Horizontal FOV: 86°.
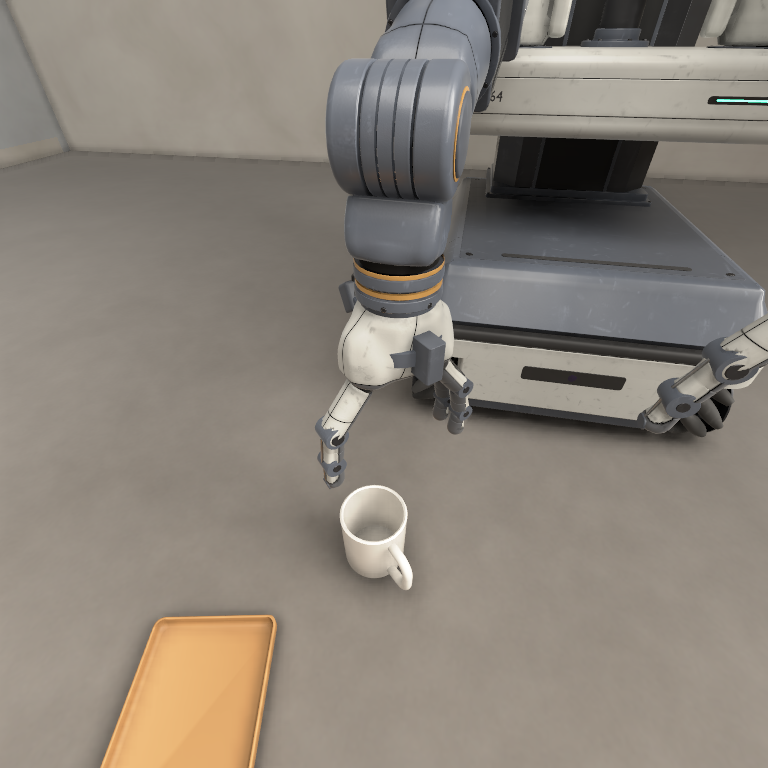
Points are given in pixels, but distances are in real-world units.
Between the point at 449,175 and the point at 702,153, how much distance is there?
230.6 cm

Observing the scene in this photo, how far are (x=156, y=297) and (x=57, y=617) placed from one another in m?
0.77

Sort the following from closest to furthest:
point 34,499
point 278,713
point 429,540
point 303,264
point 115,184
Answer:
1. point 278,713
2. point 429,540
3. point 34,499
4. point 303,264
5. point 115,184

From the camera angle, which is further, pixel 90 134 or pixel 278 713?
pixel 90 134

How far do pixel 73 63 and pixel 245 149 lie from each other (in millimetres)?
933

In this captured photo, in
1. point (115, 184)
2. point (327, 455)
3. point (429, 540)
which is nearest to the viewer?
point (327, 455)

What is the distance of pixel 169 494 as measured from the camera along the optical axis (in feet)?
1.90

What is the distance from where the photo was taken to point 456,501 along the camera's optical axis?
569 millimetres

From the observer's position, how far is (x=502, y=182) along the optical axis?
0.79 m

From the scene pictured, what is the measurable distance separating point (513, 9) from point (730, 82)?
31.6 centimetres

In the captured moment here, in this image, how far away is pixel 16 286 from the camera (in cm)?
106.7

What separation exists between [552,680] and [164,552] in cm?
46.4

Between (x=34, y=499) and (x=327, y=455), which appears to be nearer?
(x=327, y=455)

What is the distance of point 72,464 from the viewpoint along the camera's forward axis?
0.62 meters

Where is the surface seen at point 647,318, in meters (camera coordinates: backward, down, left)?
(-0.529, -0.085, -0.341)

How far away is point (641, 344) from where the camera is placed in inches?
21.35

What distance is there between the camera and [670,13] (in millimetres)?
592

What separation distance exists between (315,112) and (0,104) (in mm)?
1547

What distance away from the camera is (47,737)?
377 millimetres

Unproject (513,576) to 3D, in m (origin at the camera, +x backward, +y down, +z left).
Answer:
(-0.489, 0.231, -0.155)

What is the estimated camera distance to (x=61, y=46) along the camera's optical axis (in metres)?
2.05

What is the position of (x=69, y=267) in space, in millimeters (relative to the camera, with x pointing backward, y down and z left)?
(-1156, -330, 891)

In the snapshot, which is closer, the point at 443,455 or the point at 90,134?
the point at 443,455
